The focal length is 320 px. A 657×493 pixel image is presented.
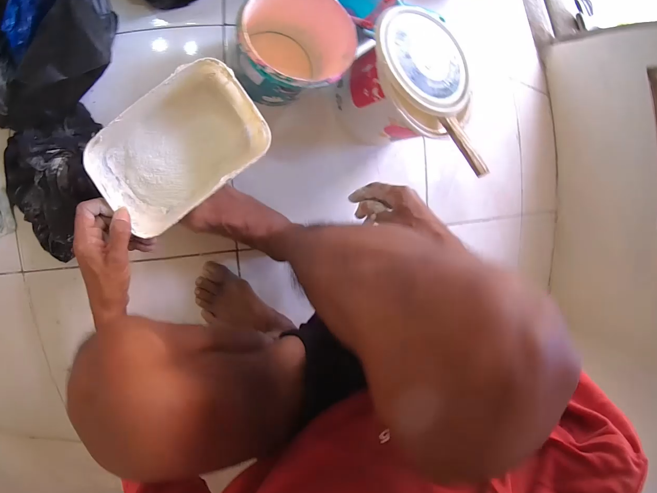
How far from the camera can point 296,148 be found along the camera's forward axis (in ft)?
1.812

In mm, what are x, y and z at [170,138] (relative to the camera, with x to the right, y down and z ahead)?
(-192, -134, 348)

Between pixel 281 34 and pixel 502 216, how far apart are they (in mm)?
708

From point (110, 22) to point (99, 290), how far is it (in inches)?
16.39

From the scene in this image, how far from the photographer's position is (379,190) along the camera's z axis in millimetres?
420

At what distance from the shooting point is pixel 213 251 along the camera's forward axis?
0.497 m

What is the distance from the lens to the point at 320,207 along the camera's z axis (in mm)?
589

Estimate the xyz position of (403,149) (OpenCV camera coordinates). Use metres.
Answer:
(0.156, -0.192, 0.619)

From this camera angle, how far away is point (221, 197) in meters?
0.438

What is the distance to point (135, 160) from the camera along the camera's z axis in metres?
0.341

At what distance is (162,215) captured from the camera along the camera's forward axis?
0.380 meters

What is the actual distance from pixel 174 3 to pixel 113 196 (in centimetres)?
36.9

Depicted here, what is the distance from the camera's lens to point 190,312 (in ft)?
1.627

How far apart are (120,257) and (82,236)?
48 mm

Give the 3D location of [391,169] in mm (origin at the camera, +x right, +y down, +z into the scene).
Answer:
(125, -148, 615)

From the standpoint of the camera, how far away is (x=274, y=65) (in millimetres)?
523

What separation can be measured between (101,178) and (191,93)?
0.509 feet

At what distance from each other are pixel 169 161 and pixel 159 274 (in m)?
0.204
